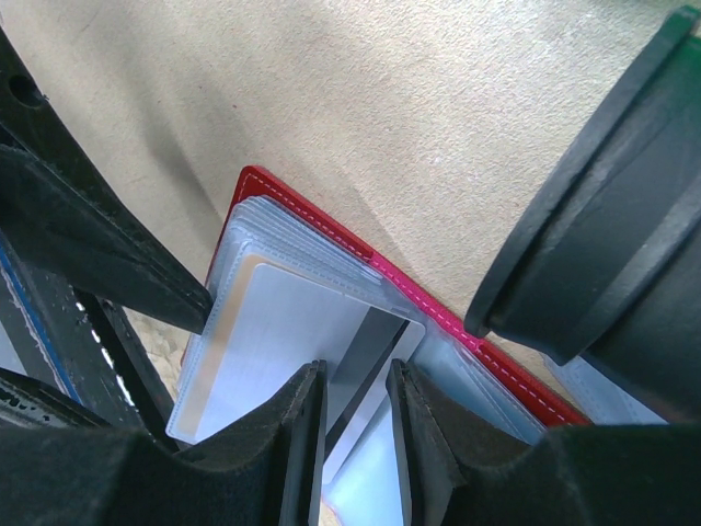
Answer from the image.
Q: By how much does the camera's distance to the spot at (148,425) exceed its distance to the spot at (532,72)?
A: 156 millimetres.
